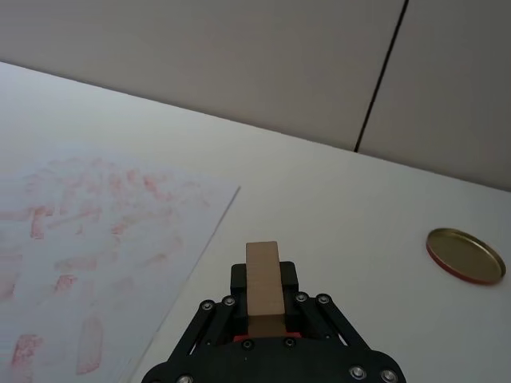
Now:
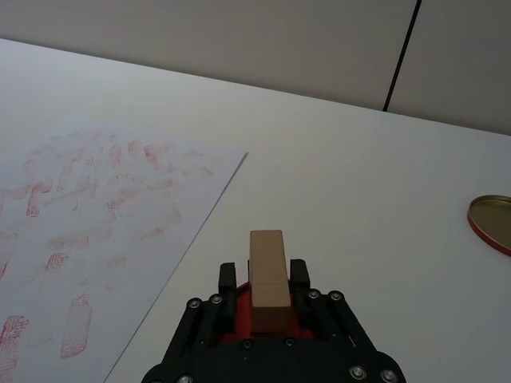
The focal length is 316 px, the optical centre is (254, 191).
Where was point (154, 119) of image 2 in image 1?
[149, 149]
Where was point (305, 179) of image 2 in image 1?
[291, 211]
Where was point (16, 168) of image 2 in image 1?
[16, 191]
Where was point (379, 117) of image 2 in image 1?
[352, 158]
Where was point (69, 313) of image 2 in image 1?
[81, 331]
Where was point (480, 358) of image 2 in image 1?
[441, 366]
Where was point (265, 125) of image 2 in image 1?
[253, 160]
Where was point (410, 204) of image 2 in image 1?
[381, 236]
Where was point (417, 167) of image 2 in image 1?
[385, 204]
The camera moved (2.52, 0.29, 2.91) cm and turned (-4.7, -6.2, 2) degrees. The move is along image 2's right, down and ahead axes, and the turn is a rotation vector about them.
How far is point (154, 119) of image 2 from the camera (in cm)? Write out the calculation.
Match in image 1: (149, 149)
Lens distortion: small
Corrected for the turn = (149, 149) rotated by (4.7, 6.2, -2) degrees = (183, 127)
Disparity in x = 183 - 154 = 29 px
Pixels from centre = 183 - 254 = -71 px
Depth = (focal length * move right - pixels from centre * move ahead) / disparity = (316 * 2.52 - (-71) * 2.91) / 29 = (796.32 - (-206.61)) / 29 = 1002.93 / 29 = 34.6 cm
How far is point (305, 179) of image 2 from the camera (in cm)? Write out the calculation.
Match in image 1: (291, 211)
Lens distortion: small
Corrected for the turn = (291, 211) rotated by (4.7, 6.2, -2) degrees = (326, 183)
Disparity in x = 326 - 305 = 21 px
Pixels from centre = 326 - 254 = 72 px
Depth = (focal length * move right - pixels from centre * move ahead) / disparity = (316 * 2.52 - 72 * 2.91) / 21 = (796.32 - 209.52) / 21 = 586.8 / 21 = 27.9 cm
